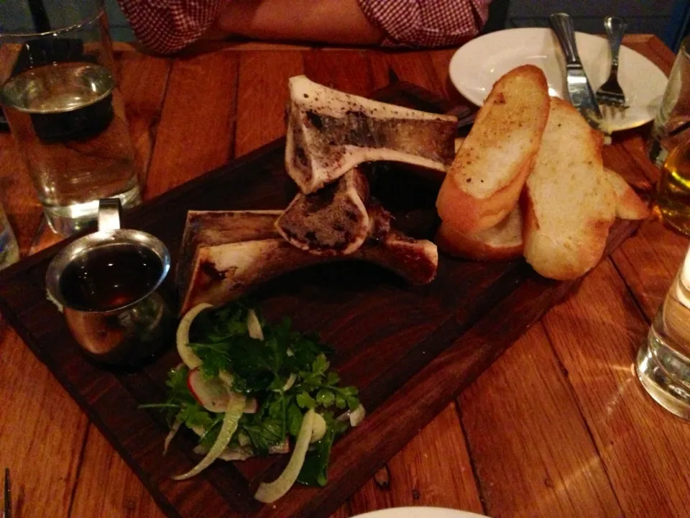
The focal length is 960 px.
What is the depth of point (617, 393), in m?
0.510
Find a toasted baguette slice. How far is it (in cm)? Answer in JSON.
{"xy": [568, 198], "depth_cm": 55.4}
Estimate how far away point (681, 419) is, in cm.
49.7
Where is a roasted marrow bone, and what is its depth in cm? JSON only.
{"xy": [282, 258], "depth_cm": 52.1}
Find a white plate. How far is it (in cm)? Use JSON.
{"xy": [550, 60], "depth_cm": 77.2}
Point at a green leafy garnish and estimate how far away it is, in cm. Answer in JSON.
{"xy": [261, 385], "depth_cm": 46.2}
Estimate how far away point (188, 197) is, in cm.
59.4
